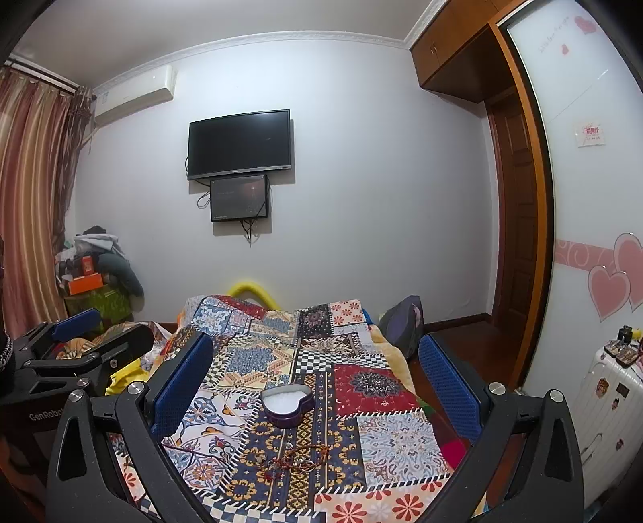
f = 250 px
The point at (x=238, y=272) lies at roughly 1.68 metres from the camera.
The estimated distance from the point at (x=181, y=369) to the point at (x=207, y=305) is 0.89 metres.
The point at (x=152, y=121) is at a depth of 1.42 metres.
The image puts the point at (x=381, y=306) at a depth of 1.80 metres.
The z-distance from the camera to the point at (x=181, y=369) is 0.08 metres.
